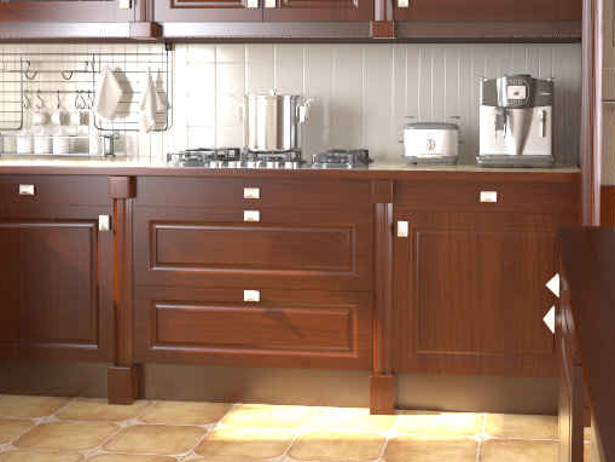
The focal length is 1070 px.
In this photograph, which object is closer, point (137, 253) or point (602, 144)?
point (602, 144)

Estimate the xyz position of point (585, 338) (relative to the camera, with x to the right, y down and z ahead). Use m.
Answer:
(0.29, 0.11, 1.12)

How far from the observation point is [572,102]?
394cm

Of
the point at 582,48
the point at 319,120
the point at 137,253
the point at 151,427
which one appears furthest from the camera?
the point at 319,120

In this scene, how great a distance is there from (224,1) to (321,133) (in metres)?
0.70

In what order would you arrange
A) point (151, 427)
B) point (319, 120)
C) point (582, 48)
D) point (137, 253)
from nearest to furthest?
point (582, 48), point (151, 427), point (137, 253), point (319, 120)

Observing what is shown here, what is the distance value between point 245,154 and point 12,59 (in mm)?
1174

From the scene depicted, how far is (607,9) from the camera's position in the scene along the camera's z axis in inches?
131

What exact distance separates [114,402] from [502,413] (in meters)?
1.32

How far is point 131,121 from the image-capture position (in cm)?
430

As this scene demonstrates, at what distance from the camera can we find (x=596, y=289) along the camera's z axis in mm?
1398

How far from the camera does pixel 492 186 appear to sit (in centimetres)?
347

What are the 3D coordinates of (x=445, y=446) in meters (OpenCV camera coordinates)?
(0.42, 0.65, 3.26)

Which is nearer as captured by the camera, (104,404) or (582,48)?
(582,48)

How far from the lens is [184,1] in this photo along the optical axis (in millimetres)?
3733

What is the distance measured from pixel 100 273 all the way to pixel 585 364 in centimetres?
293

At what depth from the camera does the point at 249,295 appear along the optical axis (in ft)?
12.0

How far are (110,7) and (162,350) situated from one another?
1.20 m

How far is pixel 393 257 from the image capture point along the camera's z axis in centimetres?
357

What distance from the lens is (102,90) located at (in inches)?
165

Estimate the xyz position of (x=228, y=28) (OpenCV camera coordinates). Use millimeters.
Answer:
(-274, -707, 3723)

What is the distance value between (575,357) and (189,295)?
2.35m

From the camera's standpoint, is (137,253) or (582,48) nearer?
(582,48)
